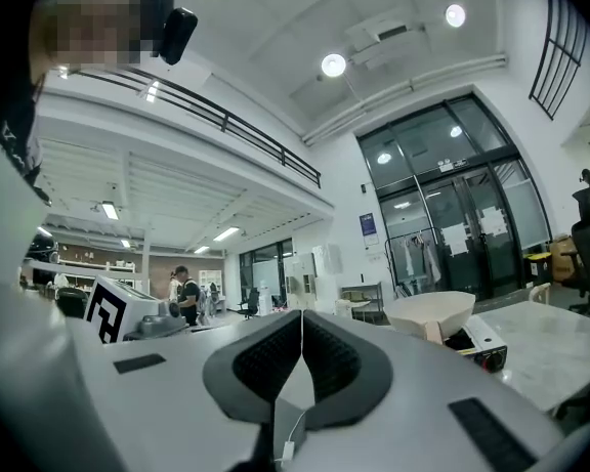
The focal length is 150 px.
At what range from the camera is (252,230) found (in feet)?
15.108

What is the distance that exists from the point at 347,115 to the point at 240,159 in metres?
3.187

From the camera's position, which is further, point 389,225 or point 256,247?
point 256,247

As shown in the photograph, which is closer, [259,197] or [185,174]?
[185,174]

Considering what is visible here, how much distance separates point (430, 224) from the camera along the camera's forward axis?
2.369m

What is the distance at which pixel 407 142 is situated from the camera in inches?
109.48

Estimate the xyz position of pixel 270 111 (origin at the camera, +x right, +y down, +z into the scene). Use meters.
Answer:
(-0.609, -2.991, 3.108)

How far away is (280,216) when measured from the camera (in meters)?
3.863

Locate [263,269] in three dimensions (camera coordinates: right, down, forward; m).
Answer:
(-1.098, 1.180, 5.313)

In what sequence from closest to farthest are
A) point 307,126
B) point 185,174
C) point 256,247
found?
point 185,174
point 307,126
point 256,247

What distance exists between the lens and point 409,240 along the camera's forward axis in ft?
7.762

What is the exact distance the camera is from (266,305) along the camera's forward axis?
4.226m

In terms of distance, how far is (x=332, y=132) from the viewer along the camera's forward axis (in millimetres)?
3625

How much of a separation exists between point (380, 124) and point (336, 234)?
3134mm

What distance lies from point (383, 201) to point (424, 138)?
185.1cm

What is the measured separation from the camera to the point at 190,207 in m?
2.822

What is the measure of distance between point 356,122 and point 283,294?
17.470ft

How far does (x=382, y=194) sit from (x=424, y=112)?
2551mm

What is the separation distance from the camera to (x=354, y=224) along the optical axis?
124.17 inches

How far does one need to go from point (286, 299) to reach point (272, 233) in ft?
6.709

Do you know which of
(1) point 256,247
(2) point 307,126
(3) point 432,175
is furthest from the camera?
(1) point 256,247

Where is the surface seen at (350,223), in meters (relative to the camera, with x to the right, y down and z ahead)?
(1.209, -0.269, 3.224)
